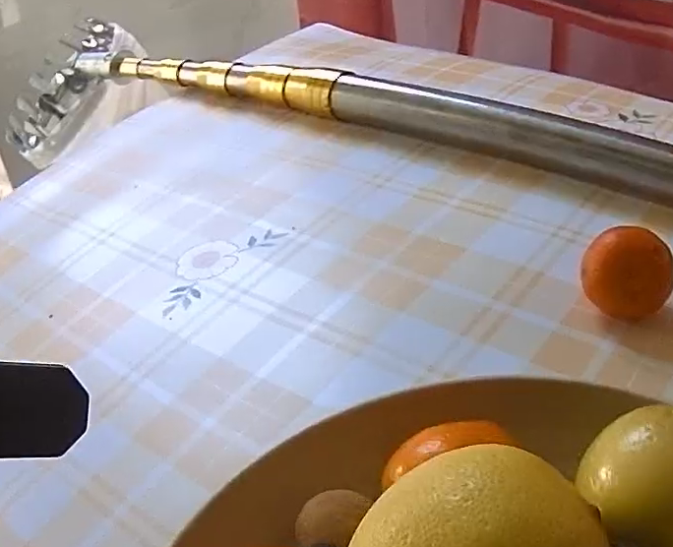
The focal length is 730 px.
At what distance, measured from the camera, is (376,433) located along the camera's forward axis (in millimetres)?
209

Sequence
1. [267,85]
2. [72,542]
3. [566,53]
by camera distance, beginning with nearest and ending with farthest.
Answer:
[72,542], [267,85], [566,53]

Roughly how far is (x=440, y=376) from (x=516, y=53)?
0.68 m

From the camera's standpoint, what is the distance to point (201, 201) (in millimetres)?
392

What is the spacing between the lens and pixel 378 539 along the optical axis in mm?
122

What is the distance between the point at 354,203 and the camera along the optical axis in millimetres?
362

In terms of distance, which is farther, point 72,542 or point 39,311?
point 39,311

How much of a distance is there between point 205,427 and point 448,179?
0.18 metres

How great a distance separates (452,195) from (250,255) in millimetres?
101

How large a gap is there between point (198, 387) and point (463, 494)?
0.17 meters

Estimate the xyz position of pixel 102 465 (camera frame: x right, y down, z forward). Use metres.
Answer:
(-0.087, 0.066, 0.252)

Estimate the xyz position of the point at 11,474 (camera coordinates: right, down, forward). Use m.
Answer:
(-0.128, 0.071, 0.257)

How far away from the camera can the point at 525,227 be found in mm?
324

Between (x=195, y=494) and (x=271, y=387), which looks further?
(x=271, y=387)

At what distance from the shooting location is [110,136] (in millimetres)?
497

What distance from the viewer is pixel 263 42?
130.7cm

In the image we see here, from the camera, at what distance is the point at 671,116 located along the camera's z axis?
40.7 centimetres

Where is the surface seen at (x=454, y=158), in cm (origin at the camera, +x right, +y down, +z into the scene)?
(6.1, -6.1, 38.4)

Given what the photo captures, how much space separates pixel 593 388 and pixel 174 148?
32.8cm

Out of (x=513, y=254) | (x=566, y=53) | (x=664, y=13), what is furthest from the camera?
(x=566, y=53)

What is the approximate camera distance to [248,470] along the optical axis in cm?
20.1

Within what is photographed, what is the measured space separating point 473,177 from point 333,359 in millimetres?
141

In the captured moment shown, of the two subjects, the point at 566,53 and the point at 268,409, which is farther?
the point at 566,53
